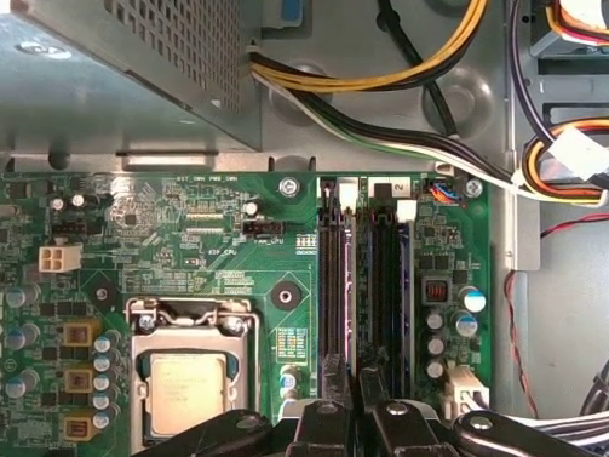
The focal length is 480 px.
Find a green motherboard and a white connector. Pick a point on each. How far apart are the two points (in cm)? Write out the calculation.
Green motherboard: pixel (119, 309), depth ≈ 19.3 cm
White connector: pixel (465, 394), depth ≈ 16.4 cm
Gap in the image plane ≈ 13.3 cm
Depth gap = 19.3 - 16.4 = 2.9 cm
Distance = √(gap in the image plane² + depth gap²) = √(13.3² + 2.9²) = 13.6 cm
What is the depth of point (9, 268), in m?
0.20
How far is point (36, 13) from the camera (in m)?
0.06
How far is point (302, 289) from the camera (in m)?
0.19
